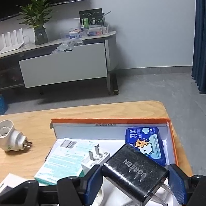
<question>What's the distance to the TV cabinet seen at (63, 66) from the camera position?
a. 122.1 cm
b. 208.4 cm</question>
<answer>a</answer>
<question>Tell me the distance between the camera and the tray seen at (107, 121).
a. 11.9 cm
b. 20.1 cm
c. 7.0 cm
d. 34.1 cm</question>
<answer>d</answer>
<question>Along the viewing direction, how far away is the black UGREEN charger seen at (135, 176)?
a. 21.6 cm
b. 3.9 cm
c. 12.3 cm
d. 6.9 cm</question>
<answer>c</answer>
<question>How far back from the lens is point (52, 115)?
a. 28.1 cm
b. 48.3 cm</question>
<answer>b</answer>
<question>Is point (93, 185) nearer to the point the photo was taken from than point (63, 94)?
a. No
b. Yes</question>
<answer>b</answer>
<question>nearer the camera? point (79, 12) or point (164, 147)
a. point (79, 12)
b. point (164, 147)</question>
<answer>b</answer>
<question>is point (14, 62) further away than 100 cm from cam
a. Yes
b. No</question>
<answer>a</answer>
